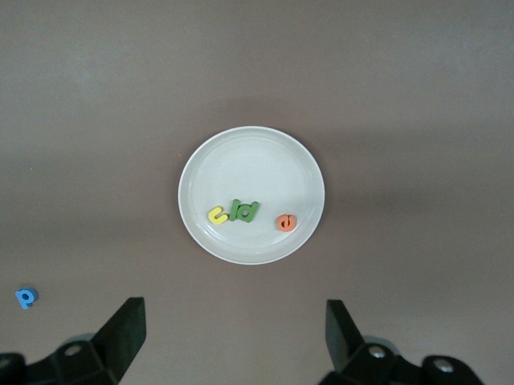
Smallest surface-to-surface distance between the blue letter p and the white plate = 277 millimeters
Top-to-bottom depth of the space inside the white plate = 23 millimeters
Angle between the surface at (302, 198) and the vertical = 66 degrees
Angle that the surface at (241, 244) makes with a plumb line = 63 degrees
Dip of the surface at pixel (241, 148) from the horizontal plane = 14 degrees
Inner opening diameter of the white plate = 189 millimeters
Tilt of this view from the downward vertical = 17 degrees
